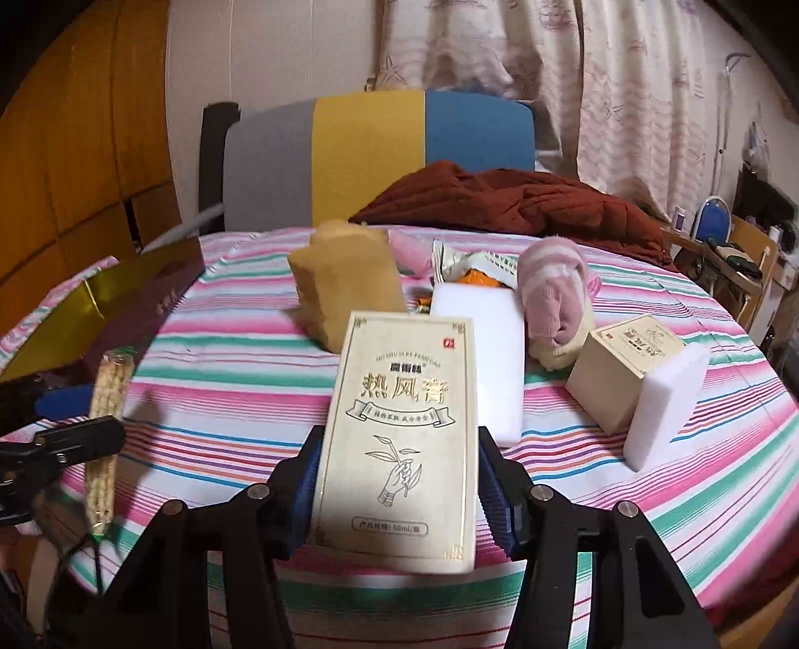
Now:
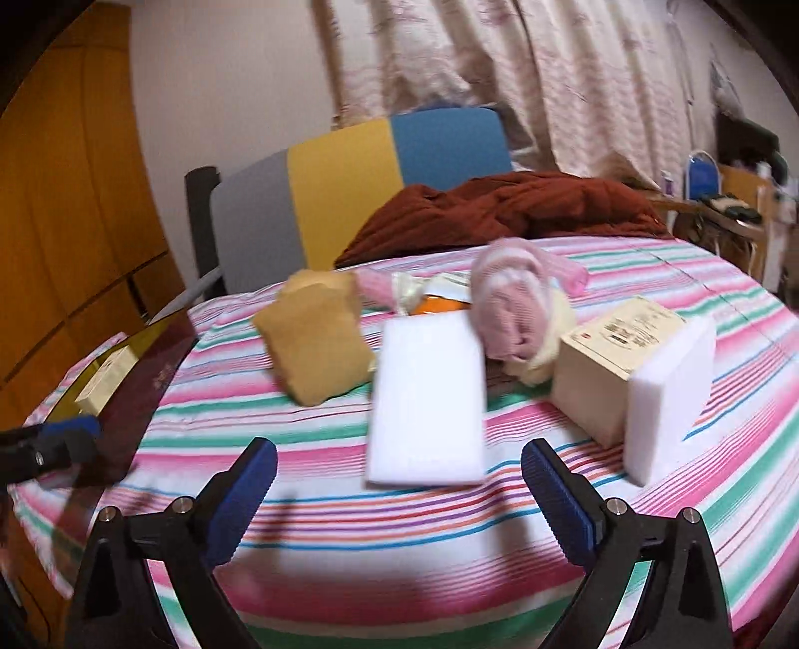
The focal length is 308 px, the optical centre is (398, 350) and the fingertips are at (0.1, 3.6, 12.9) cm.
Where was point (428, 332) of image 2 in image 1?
[480, 302]
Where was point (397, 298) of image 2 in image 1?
[438, 265]
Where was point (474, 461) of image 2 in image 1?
[513, 424]
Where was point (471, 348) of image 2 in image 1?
[516, 325]
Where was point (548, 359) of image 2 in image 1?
[573, 349]
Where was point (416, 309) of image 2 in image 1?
[457, 279]
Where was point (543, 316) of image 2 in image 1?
[580, 311]
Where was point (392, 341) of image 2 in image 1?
[442, 305]
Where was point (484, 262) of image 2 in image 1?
[539, 253]
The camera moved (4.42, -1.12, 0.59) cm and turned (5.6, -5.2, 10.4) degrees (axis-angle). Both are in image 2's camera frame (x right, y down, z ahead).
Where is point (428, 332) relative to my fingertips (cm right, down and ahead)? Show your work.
In image 1: (480, 302)
Lens distortion: small
Corrected for the turn = (480, 302) rotated by (-5.6, 5.2, -10.4) degrees = (502, 315)
Shift in x = 502 - 428 = 74 px
Pixels from centre = 502 - 398 = 104 px
Depth = (focal length * move right - pixels from centre * move ahead) / shift = (308 * 4.42 - 104 * 0.59) / 74 = (1361.36 - 61.36) / 74 = 1300 / 74 = 17.6 cm
Right of the camera = (x - centre x) * depth / focal length = (428 - 398) * 17.6 / 308 = 1.7 cm
Down from the camera = (y - centre y) * depth / focal length = (332 - 350) * 17.6 / 308 = -1.0 cm
Offset = (right, down, depth) - fingertips = (1.7, -1.0, 17.6) - (0.1, 3.6, 12.9) = (1.6, -4.6, 4.7) cm
Between the fingers? no
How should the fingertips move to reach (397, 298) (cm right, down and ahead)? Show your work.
In image 1: (438, 265)
Lens distortion: small
Corrected for the turn = (438, 265) rotated by (-5.6, 5.2, -10.4) degrees = (452, 287)
Shift in x = 452 - 397 = 55 px
Pixels from centre = 452 - 398 = 54 px
Depth = (focal length * move right - pixels from centre * move ahead) / shift = (308 * 4.42 - 54 * 0.59) / 55 = (1361.36 - 31.86) / 55 = 1329.5 / 55 = 24.2 cm
Right of the camera = (x - centre x) * depth / focal length = (397 - 398) * 24.2 / 308 = -0.1 cm
Down from the camera = (y - centre y) * depth / focal length = (298 - 350) * 24.2 / 308 = -4.1 cm
Offset = (right, down, depth) - fingertips = (-0.1, -4.1, 24.2) - (0.1, 3.6, 12.9) = (-0.2, -7.7, 11.3) cm
Between the fingers? no
